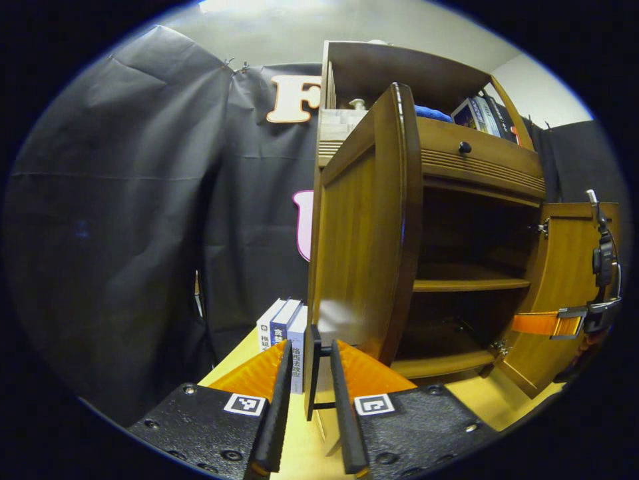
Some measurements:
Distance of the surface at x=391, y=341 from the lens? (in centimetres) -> 11.2 cm
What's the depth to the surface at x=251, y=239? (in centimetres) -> 71.5 cm
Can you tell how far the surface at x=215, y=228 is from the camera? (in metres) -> 0.604 m
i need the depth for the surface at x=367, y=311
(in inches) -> 5.6 in
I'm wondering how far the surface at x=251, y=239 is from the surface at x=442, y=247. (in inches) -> 25.7 in
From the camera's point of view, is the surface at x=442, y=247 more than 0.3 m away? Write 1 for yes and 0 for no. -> 1
